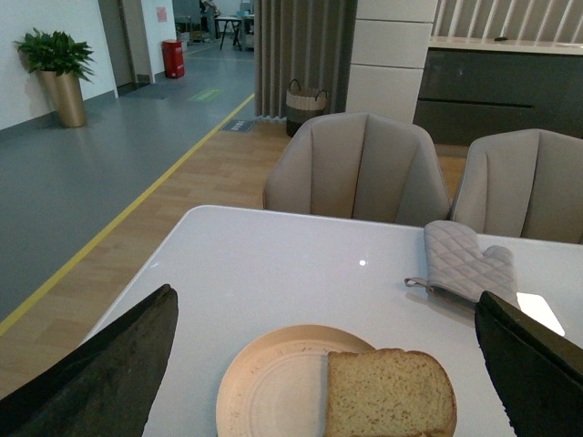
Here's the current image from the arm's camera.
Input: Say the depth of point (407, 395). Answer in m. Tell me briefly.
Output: From the lens, point (407, 395) is about 0.395 metres away.
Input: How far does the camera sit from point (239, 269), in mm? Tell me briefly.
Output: Point (239, 269) is at a depth of 665 millimetres.
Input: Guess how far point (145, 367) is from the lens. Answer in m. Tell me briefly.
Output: The depth of point (145, 367) is 0.082 metres.
